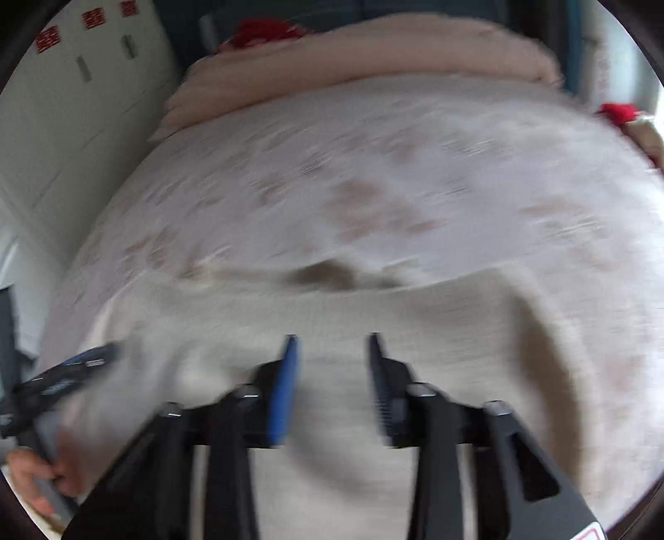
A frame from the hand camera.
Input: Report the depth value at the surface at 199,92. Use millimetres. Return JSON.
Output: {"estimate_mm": 604}
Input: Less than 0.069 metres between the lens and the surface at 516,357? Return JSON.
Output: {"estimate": false}
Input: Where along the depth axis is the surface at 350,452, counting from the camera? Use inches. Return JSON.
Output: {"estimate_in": 5.3}
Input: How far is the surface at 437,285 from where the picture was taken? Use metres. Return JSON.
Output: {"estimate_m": 0.191}
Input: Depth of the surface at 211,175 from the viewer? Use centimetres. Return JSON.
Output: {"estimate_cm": 38.5}
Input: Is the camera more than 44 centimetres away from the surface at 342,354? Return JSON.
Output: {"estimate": false}
